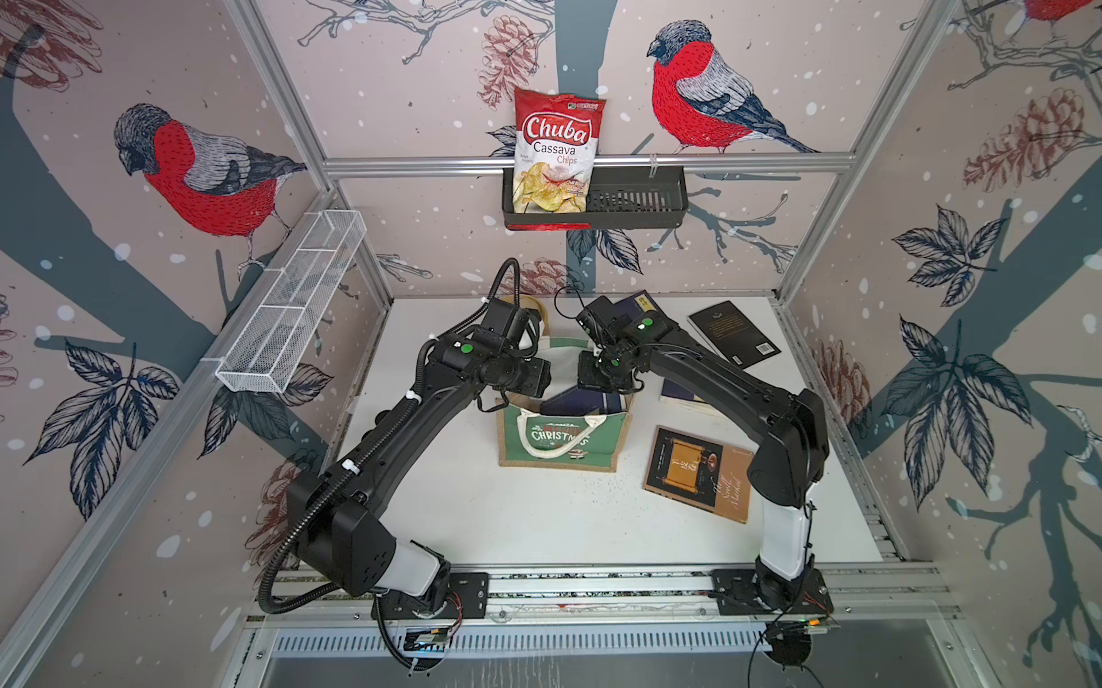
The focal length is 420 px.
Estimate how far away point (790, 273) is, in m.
1.21
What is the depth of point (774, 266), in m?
1.21
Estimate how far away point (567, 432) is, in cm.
82.3
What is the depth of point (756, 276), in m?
1.23
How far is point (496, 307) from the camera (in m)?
0.61
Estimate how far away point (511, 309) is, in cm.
60.4
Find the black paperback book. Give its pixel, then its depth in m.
(724, 320), 1.150 m
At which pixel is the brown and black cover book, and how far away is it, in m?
(696, 470), 0.878 m
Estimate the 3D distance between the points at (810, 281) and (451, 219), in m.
1.01
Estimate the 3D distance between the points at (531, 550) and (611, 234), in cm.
79.0
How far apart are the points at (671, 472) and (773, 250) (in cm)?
69.9
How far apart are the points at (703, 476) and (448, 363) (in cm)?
61.2
